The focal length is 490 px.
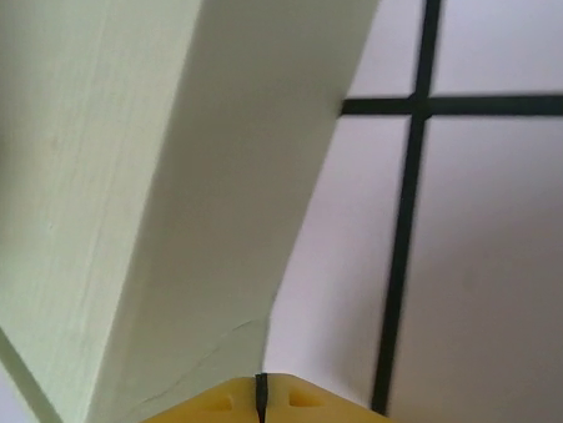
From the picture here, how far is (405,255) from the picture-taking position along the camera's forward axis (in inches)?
3.74

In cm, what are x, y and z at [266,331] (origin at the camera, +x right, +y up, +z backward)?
(-0.4, -2.8, -11.5)

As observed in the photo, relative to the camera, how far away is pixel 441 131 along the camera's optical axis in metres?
0.091

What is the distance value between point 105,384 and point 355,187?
0.204 feet

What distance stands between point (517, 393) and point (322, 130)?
5.9cm

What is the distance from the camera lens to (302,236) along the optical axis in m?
0.110

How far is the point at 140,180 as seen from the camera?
0.081 m

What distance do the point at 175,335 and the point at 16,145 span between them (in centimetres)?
5.9

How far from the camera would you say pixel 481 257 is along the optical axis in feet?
0.283

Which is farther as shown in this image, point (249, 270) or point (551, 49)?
point (249, 270)

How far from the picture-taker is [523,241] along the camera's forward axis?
0.082 meters

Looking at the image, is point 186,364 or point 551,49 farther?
point 186,364

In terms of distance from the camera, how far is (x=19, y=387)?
105 millimetres

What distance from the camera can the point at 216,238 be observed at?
0.308 feet

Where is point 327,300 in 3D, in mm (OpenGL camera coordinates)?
(10, -19, -105)

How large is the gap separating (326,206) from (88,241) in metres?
0.049

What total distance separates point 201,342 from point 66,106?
56mm

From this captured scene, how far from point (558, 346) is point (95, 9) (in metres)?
0.099

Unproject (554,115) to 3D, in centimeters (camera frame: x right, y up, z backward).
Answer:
(4.3, 1.5, -8.0)

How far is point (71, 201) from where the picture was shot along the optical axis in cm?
9.6
